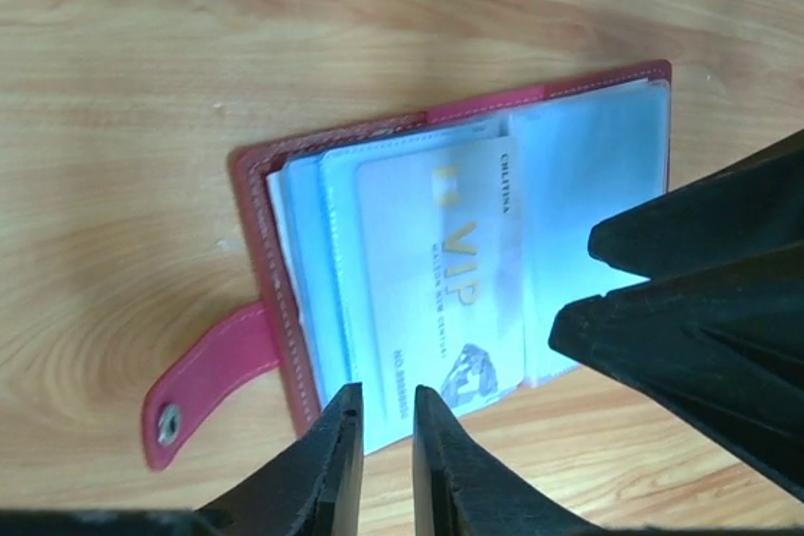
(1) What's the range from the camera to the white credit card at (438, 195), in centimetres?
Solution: Somewhere near 18.4 cm.
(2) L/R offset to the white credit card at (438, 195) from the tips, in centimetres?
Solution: 1.5 cm right, roughly.
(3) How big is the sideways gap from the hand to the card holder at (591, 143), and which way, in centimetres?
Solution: It's 6.7 cm right.
